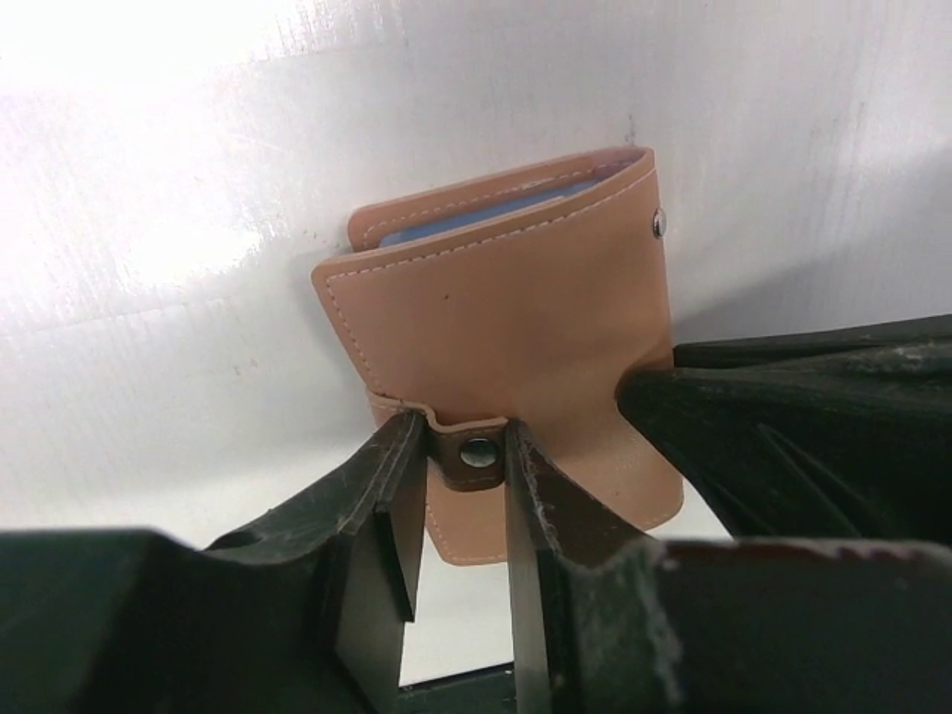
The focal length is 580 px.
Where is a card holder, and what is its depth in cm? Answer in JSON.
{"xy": [510, 296], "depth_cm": 12.6}
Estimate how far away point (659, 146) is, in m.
0.14
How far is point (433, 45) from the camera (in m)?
0.12
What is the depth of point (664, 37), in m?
0.12
